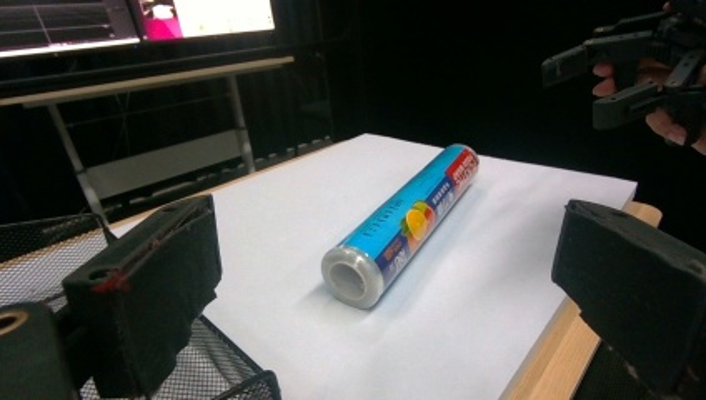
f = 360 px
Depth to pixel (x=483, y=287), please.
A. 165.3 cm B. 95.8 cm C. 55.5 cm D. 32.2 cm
D.
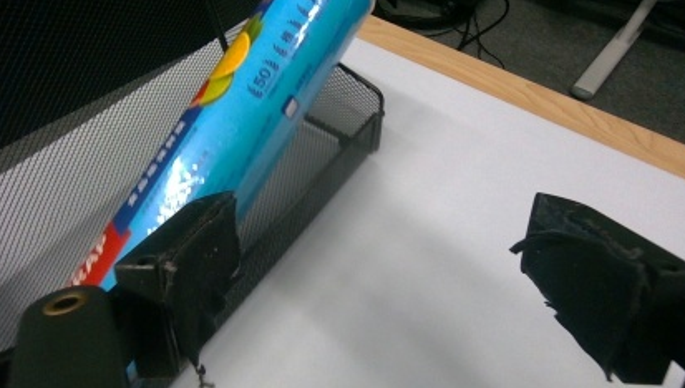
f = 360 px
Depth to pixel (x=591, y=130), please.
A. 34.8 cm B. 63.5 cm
A.
